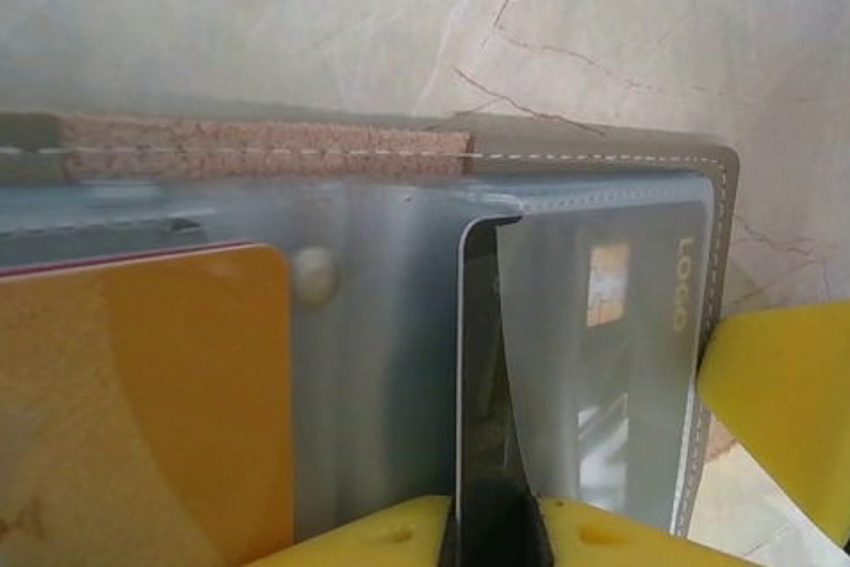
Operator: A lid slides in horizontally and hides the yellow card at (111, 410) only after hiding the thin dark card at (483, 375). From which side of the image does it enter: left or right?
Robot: Right
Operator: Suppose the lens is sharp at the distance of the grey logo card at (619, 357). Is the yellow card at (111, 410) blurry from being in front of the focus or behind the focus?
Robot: In front of the focus
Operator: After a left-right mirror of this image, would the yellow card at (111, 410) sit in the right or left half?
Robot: Right
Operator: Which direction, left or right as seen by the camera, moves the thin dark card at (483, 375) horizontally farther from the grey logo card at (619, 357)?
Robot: Left
